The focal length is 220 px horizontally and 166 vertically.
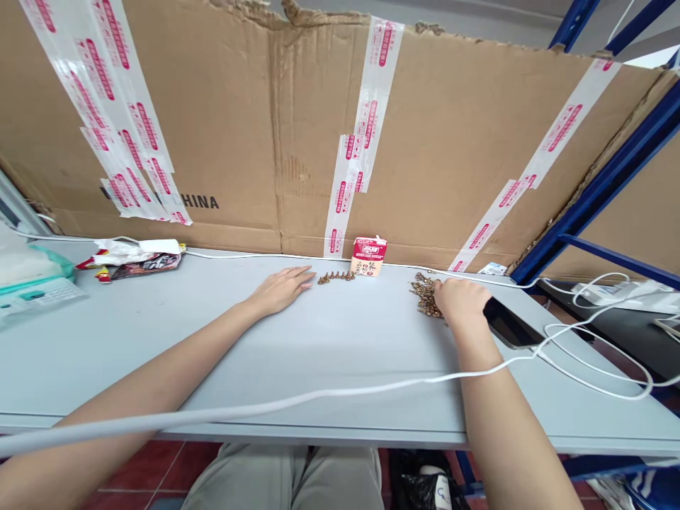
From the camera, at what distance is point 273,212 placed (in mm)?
484

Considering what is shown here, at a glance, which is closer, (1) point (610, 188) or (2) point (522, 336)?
(1) point (610, 188)

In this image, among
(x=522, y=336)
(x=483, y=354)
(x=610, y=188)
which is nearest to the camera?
(x=483, y=354)

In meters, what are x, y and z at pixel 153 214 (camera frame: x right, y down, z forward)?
(-0.400, -0.117, 0.500)

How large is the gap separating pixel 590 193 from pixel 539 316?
326 mm

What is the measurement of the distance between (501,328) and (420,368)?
463 mm

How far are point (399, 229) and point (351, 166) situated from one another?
19.0 cm

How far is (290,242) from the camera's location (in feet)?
1.734

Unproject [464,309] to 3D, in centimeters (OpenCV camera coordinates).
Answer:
(17.2, 9.9, 29.5)

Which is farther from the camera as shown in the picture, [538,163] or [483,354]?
[538,163]

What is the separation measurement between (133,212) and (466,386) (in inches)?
27.90

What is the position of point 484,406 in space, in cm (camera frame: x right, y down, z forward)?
(14.6, 20.3, 21.6)

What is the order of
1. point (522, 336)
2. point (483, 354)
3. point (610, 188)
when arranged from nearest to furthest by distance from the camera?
1. point (483, 354)
2. point (610, 188)
3. point (522, 336)

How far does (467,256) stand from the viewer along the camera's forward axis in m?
0.524

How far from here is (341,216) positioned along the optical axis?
0.469 meters

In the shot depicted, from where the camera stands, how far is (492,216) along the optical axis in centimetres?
45.3

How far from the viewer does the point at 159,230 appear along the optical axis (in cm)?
52.5

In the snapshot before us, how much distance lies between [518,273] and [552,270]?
0.143m

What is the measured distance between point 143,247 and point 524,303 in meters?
0.789

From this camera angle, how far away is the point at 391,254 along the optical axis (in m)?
0.523

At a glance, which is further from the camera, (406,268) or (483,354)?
(406,268)

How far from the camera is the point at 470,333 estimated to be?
10.47 inches

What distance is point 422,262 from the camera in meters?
0.538
